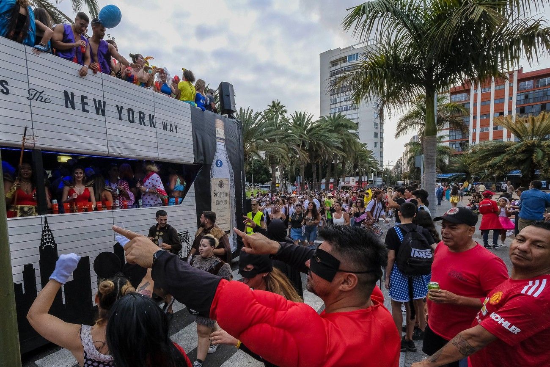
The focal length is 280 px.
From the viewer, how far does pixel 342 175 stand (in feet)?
156

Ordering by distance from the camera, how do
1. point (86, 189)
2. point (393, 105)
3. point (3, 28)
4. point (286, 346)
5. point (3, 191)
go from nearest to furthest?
point (286, 346)
point (3, 191)
point (3, 28)
point (86, 189)
point (393, 105)

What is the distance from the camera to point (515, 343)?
164 cm

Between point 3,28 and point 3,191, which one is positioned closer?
point 3,191

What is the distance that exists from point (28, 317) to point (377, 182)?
47.4 metres

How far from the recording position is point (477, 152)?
82.3 ft

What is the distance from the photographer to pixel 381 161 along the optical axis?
7850 centimetres

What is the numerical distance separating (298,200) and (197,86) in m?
7.35

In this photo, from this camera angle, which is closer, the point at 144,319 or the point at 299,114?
the point at 144,319

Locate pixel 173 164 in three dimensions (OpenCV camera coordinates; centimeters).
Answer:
(-251, -48, 698)

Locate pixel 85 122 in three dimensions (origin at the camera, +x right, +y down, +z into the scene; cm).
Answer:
(-299, -97, 446)

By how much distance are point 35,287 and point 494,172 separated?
1089 inches

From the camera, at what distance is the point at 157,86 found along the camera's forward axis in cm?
649

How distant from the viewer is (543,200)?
7.17 metres

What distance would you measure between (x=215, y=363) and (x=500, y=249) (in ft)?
30.9

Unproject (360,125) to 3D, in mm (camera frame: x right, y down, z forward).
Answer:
(21800, -14714, 72375)

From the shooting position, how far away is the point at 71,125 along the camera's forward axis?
4246mm

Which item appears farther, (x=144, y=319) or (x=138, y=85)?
(x=138, y=85)

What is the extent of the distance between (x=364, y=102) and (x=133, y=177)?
6.92 metres

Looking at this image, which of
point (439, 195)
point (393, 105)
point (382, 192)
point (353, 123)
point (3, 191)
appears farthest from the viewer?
point (353, 123)

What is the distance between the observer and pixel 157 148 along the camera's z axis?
232 inches

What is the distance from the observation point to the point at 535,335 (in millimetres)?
1675

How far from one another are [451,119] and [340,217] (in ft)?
58.6
